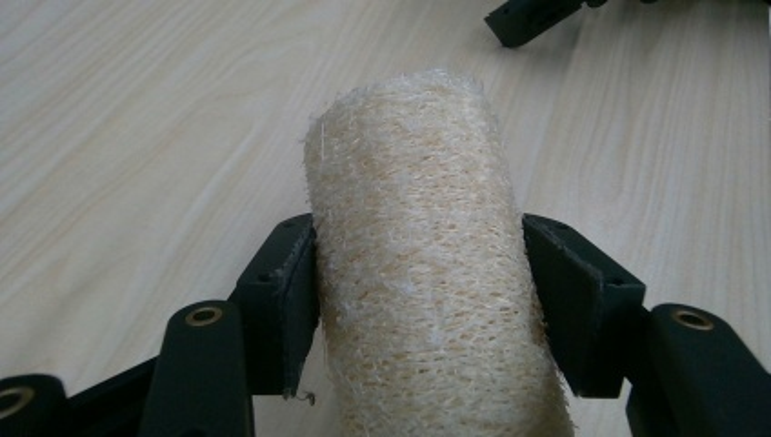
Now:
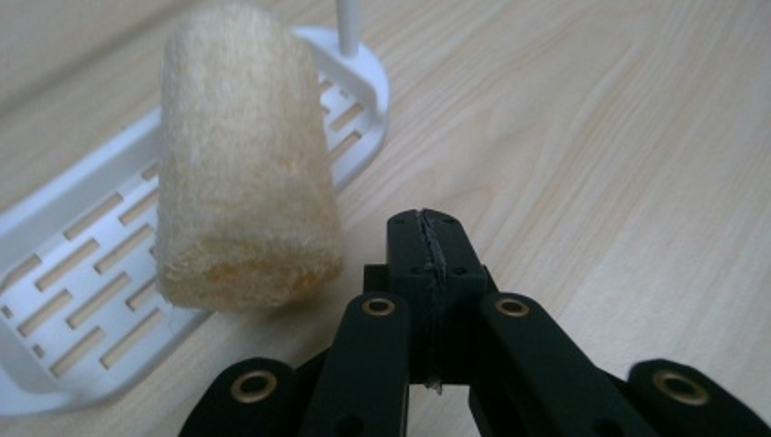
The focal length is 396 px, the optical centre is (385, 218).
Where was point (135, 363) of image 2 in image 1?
out of view
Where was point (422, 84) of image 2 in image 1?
out of view
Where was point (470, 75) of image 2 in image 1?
[49, 216]
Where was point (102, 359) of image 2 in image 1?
out of view
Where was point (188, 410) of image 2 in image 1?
out of view
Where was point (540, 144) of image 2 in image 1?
[126, 283]
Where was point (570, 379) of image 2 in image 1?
on the gripper
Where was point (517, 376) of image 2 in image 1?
on the gripper
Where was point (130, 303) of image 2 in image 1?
out of view
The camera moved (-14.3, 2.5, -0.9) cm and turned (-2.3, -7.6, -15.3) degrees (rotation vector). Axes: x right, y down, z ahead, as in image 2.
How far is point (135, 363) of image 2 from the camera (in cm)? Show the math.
Match in image 1: out of view, so can't triangulate
Depth ≈ 12.1 cm
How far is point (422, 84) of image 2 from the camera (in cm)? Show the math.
Match in image 1: out of view, so can't triangulate
Depth ≈ 17.4 cm
